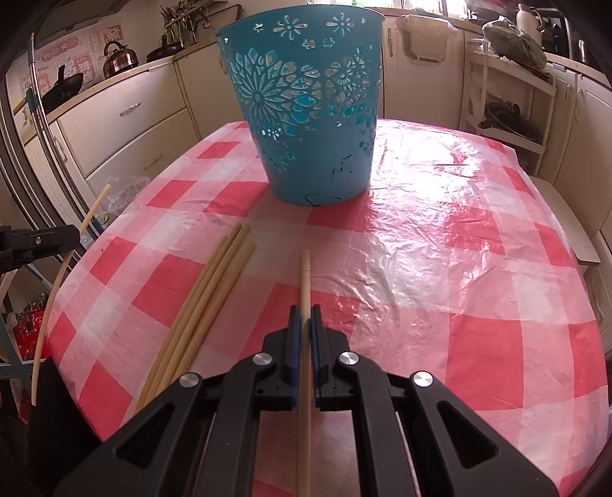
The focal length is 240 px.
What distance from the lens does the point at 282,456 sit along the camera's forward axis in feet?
0.26

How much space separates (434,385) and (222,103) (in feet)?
4.72

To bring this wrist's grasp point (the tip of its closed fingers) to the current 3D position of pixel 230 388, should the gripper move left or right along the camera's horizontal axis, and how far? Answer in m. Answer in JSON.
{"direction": "left", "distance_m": 0.024}

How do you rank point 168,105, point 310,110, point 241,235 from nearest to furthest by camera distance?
point 310,110
point 241,235
point 168,105

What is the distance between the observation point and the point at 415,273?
0.14 m

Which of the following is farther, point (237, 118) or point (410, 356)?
point (237, 118)

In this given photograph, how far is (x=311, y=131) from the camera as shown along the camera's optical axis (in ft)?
0.47

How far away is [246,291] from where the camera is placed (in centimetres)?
14.9

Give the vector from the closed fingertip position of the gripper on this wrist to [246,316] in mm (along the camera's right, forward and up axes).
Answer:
(-37, 7, 0)

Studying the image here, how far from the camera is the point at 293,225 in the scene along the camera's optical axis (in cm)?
18.6

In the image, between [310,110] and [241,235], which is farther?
[241,235]

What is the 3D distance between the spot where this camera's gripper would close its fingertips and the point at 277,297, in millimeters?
26

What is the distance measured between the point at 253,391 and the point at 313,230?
134mm

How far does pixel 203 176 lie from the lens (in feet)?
0.88

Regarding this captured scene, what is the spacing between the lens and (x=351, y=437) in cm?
8.3

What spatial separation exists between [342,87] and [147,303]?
8.13 inches

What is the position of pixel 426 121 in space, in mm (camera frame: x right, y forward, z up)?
(559, 855, 626)

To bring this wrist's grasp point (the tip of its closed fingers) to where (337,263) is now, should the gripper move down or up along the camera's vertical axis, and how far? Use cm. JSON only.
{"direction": "up", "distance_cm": 3.1}

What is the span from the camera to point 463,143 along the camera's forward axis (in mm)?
258

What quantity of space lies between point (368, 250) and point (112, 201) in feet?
3.48

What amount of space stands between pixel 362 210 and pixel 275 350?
14.0 centimetres

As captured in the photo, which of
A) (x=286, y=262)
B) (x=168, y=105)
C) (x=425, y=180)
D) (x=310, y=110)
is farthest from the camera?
(x=168, y=105)

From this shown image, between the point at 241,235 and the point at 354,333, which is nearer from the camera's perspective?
the point at 354,333

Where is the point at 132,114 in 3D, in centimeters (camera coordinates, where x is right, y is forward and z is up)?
(-86.1, 76.7, 70.3)

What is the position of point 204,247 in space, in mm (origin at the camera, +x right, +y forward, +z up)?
(-84, 182, 7)

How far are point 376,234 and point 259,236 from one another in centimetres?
8.9

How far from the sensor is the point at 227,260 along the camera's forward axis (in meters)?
0.17
